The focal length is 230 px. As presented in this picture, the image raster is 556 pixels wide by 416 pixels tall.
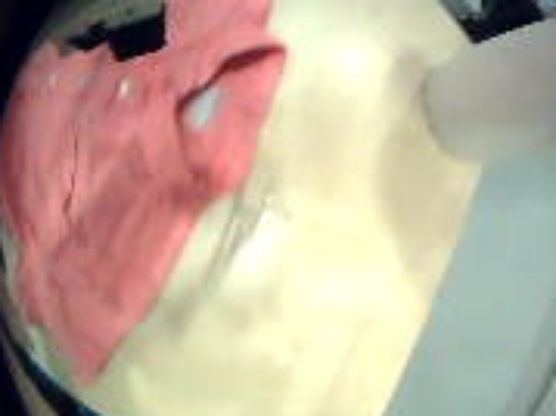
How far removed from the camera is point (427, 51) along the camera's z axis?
26.0 centimetres

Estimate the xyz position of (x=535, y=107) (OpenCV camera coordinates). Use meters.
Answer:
(0.215, -0.108, 0.113)

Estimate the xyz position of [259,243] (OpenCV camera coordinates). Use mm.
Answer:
(-20, 36, 253)

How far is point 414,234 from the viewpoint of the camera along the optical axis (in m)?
0.28

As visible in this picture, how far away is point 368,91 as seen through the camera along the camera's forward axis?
0.26m

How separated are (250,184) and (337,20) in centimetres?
21.7

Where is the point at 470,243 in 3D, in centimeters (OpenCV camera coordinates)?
(64.8, 12.2, 60.9)

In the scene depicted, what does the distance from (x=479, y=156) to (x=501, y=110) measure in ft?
0.30

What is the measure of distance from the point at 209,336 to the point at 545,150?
420mm

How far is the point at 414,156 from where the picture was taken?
27.0 centimetres

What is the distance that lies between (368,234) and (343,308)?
9.9 cm

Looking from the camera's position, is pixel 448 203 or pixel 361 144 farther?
pixel 448 203

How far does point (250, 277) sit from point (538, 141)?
33.9 cm

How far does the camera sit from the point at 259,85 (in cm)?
23.1

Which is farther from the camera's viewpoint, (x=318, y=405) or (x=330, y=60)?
(x=318, y=405)

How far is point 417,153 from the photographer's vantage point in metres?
0.27

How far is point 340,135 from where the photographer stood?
0.838ft

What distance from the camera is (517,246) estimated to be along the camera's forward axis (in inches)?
17.18

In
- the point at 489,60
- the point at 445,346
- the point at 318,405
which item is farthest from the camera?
the point at 445,346

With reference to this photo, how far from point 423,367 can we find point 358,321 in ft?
2.16

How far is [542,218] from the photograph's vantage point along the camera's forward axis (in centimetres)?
38.0

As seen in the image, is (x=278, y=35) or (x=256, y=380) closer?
(x=278, y=35)

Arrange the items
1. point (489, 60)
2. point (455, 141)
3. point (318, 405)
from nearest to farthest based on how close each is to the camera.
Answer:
point (489, 60) < point (455, 141) < point (318, 405)
